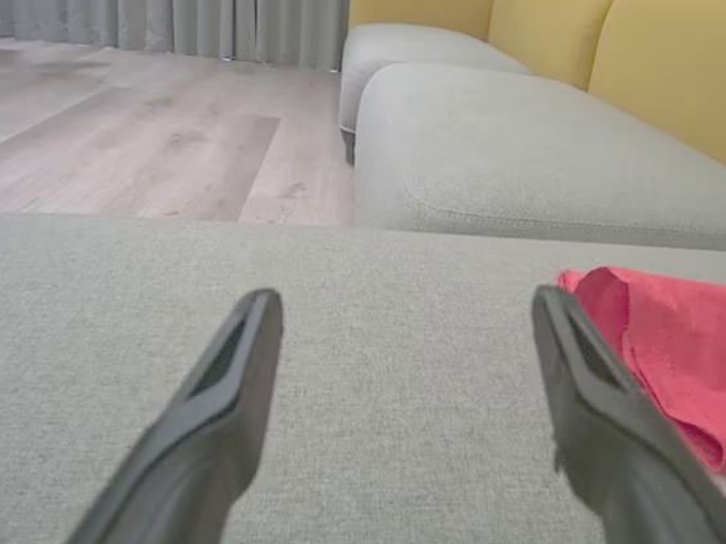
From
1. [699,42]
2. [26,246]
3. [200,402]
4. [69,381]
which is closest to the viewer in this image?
[200,402]

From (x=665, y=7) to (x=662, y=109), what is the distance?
235mm

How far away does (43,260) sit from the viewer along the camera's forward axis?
408mm

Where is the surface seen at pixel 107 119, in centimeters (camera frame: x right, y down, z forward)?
(-83.0, -49.9, 212.1)

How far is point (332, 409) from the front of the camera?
283 mm

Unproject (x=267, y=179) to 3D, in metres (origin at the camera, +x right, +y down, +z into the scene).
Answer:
(-0.253, -0.247, 1.723)

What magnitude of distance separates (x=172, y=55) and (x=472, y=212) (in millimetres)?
3210

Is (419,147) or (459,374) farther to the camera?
(419,147)

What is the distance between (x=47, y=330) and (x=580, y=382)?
0.311 m

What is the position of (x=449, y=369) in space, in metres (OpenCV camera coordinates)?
(0.043, 0.048, 0.314)

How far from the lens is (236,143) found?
2.007 metres

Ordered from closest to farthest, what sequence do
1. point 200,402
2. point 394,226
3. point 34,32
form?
point 200,402, point 394,226, point 34,32

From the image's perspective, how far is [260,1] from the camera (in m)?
3.437

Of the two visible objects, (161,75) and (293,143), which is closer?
(293,143)

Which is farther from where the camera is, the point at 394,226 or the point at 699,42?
the point at 699,42

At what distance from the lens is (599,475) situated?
78mm

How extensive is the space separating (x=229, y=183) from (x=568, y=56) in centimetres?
99.2

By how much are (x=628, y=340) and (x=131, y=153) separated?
5.798 ft

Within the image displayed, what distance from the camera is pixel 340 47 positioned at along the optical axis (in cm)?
352.6

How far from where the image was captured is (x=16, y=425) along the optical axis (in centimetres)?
26.7

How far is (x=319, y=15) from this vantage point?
347.3 centimetres

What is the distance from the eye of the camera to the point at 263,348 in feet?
0.307

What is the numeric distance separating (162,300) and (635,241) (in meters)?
0.525
